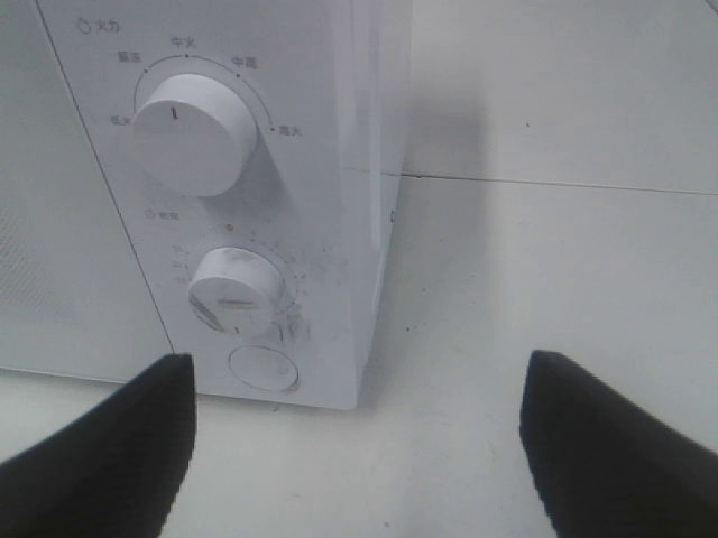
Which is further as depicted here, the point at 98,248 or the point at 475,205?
the point at 475,205

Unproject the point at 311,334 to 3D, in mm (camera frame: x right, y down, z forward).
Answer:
(-22, 40, 258)

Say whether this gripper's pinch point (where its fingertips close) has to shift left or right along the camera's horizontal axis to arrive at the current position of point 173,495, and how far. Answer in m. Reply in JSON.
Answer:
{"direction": "left", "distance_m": 0.035}

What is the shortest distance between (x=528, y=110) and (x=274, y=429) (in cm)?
42.0

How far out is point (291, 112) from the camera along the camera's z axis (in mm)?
185

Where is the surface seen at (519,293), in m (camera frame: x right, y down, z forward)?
(0.110, 0.031, 0.383)

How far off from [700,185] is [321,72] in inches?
16.59

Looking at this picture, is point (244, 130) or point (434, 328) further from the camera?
point (434, 328)

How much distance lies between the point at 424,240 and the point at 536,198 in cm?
10.9

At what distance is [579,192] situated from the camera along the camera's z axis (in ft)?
1.54

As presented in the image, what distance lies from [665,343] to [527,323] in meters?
0.08

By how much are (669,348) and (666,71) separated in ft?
1.37

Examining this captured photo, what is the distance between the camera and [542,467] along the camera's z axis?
0.365 feet

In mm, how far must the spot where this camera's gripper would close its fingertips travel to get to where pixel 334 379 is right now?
162

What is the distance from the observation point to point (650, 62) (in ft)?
2.15

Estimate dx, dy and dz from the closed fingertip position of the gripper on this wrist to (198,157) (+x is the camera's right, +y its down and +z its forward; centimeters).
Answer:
(-5.2, -6.0, 6.1)

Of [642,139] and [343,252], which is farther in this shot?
[642,139]

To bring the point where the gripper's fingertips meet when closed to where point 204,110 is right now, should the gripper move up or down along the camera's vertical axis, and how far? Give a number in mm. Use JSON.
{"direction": "up", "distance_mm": 73}

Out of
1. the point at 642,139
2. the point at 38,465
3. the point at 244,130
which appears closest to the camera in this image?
the point at 38,465

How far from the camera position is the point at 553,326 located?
0.36 metres

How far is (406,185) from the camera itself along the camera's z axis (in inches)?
18.89

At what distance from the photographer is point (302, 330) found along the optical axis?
0.26m

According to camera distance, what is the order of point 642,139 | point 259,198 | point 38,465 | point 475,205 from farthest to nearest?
point 642,139
point 475,205
point 259,198
point 38,465

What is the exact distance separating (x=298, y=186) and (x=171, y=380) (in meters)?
0.11

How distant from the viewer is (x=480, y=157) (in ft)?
1.67

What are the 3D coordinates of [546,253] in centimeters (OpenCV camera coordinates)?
(13.8, 0.5, 41.3)

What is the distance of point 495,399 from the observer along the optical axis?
0.32m
